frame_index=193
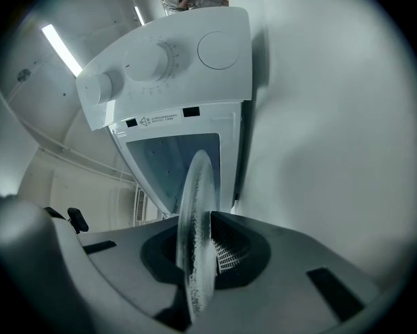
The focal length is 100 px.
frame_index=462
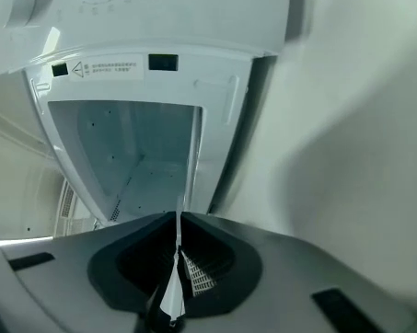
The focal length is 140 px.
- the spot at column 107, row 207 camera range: 25.0cm.
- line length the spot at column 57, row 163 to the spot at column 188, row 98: 21.1cm.
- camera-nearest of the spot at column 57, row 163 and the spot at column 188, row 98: The spot at column 188, row 98.
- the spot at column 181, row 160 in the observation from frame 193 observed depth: 47.4cm.
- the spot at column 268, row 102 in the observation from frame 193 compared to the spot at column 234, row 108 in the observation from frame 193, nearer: The spot at column 268, row 102 in the observation from frame 193.
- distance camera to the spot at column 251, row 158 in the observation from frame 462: 12.8cm.
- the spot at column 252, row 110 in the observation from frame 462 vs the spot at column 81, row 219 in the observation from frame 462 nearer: The spot at column 252, row 110 in the observation from frame 462.
